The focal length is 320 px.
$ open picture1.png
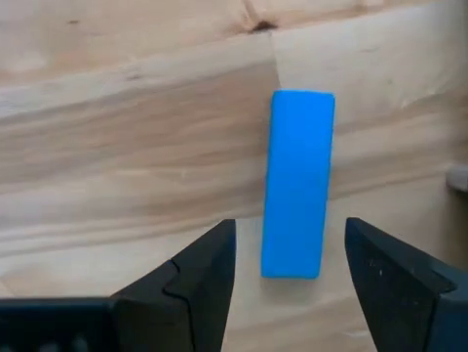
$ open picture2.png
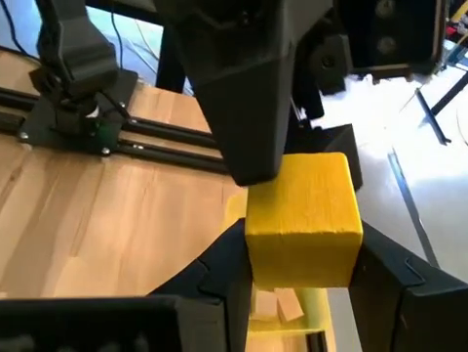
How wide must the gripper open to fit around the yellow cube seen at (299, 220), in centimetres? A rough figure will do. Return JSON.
{"result_cm": 3}

